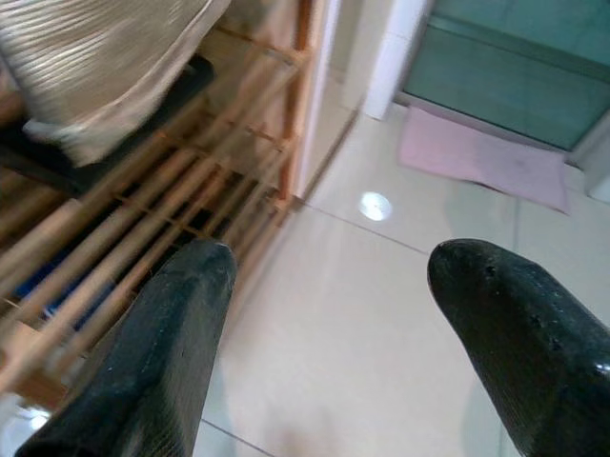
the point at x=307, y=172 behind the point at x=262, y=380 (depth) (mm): 124
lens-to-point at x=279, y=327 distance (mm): 795
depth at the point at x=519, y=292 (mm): 69
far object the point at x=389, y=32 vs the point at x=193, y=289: point at x=389, y=32
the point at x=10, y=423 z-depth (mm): 618
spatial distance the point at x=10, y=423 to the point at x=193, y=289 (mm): 776
